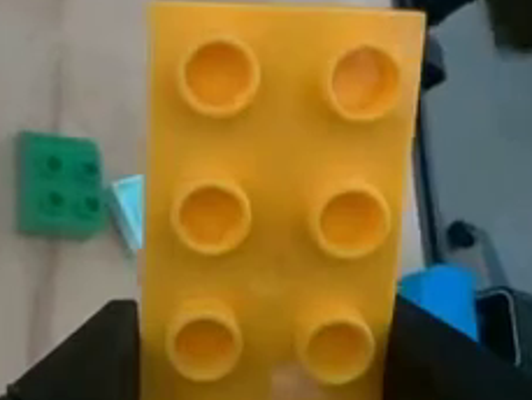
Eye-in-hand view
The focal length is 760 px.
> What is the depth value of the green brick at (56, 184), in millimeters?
roughly 312mm
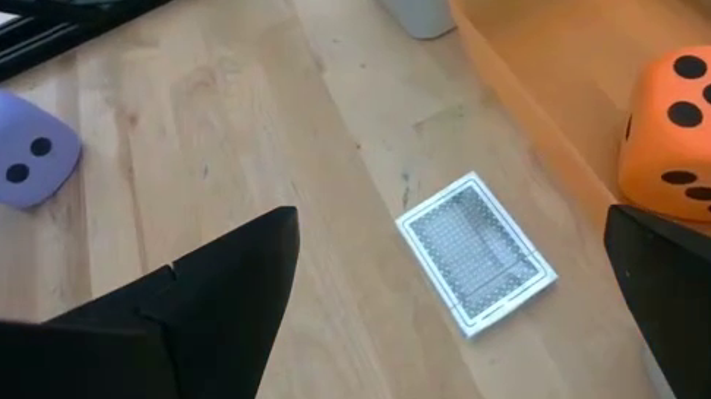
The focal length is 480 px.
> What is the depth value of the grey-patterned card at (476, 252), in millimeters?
roughly 302mm
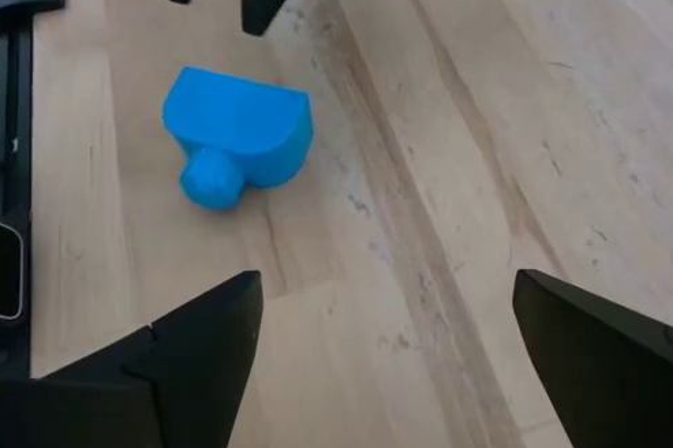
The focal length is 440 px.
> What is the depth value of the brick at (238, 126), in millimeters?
roughly 194mm
